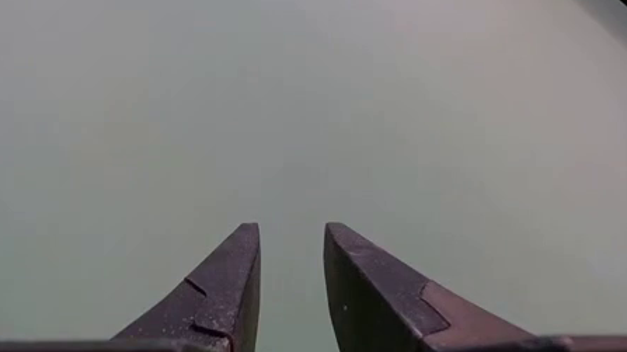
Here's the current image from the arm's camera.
Input: Estimate depth: pixel [52, 206]. Give it in metres. Just the number.
Output: 0.21
Input: Assess if pixel [521, 204] is at a larger distance from the camera than pixel [227, 254]. True or false?
Output: True.
Input: Give the depth of pixel [606, 117] relative to the camera. Give it in metres. Just the number.
Output: 0.24
Input: Tell me how far into the scene pixel [270, 164] sits, measured from the camera. Give it in metres. Just the number.
Output: 0.22
Input: How far from the camera would you say pixel [504, 56] is, in metres? Just the number.
Output: 0.24
